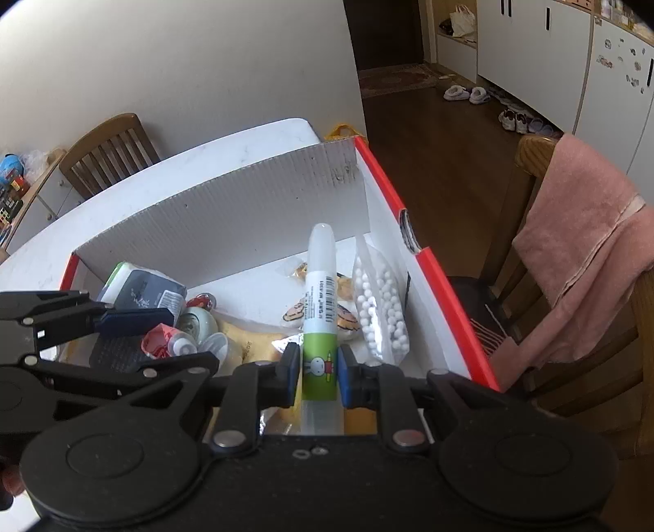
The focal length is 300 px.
Measured from the camera, point column 484, row 124 is 1.62 m away.
The depth of point column 401, row 389 is 0.08 m.
A string stretched from point column 88, row 185 to point column 406, row 41 would measure 2.77 m.
